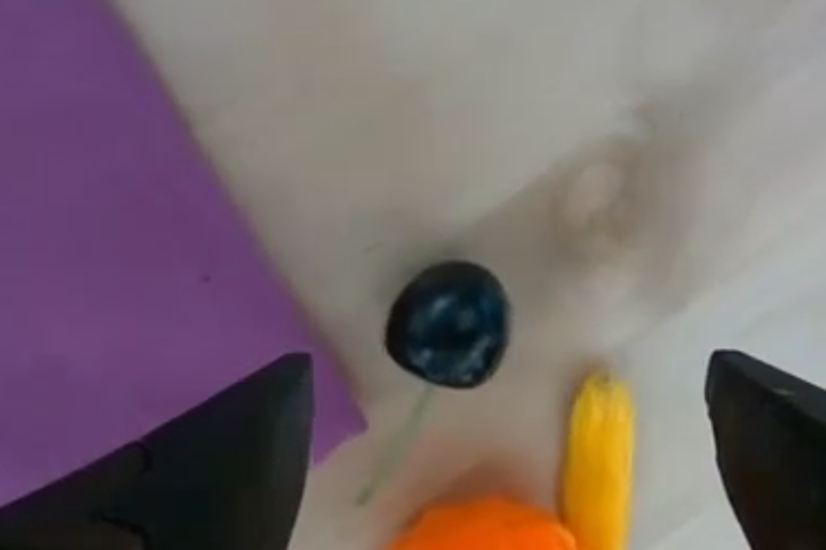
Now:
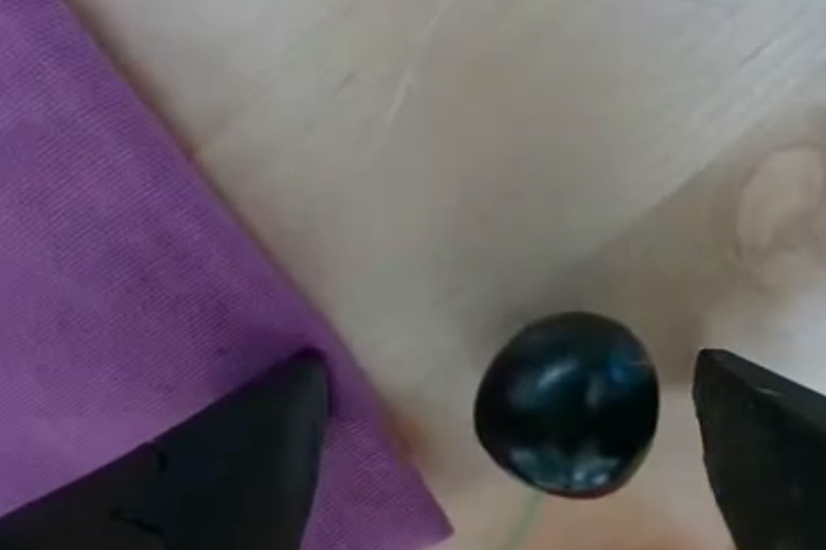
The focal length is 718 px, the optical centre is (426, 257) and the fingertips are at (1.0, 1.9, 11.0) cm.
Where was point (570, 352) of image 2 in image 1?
[453, 289]
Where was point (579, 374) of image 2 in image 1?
[458, 304]
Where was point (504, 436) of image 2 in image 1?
[407, 347]
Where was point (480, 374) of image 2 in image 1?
[390, 304]
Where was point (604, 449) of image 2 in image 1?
[475, 354]
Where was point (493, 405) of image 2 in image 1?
[399, 326]
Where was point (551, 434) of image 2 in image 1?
[439, 344]
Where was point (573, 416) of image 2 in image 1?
[453, 333]
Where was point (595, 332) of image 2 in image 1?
[470, 275]
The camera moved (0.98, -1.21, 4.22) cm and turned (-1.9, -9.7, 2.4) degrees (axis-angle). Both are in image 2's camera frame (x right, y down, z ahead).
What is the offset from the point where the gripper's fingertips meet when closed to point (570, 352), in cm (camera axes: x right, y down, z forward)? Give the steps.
In image 1: (453, 289)
Lens distortion: small
With the camera's turn undone = (453, 289) rotated by (1.9, 9.7, -2.4) degrees = (577, 262)
Parallax in y = 262 - 352 = -90 px
Pixels from centre = 262 - 257 = 5 px
Depth = (focal length * move down - pixels from centre * move ahead) / parallax = (718 * (-1.21) - 5 * 4.22) / (-90) = (-868.78 - 21.1) / (-90) = -889.88 / (-90) = 9.9 cm
Right of the camera = (x - centre x) * depth / focal length = (570 - 426) * 9.9 / 718 = 2.0 cm
Down from the camera = (y - centre y) * depth / focal length = (352 - 257) * 9.9 / 718 = 1.3 cm
Offset = (right, down, depth) - fingertips = (2.0, 1.3, 9.9) - (1.0, 1.9, 11.0) = (1.0, -0.6, -1.1) cm
Between the fingers? yes
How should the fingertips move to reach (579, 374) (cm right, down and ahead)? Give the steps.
In image 1: (458, 304)
Lens distortion: small
With the camera's turn undone = (458, 304) rotated by (1.9, 9.7, -2.4) degrees = (583, 277)
Parallax in y = 277 - 374 = -97 px
Pixels from centre = 277 - 257 = 20 px
Depth = (focal length * move down - pixels from centre * move ahead) / parallax = (718 * (-1.21) - 20 * 4.22) / (-97) = (-868.78 - 84.4) / (-97) = -953.18 / (-97) = 9.8 cm
Right of the camera = (x - centre x) * depth / focal length = (579 - 426) * 9.8 / 718 = 2.1 cm
Down from the camera = (y - centre y) * depth / focal length = (374 - 257) * 9.8 / 718 = 1.6 cm
Offset = (right, down, depth) - fingertips = (2.1, 1.6, 9.8) - (1.0, 1.9, 11.0) = (1.1, -0.3, -1.2) cm
Between the fingers? yes
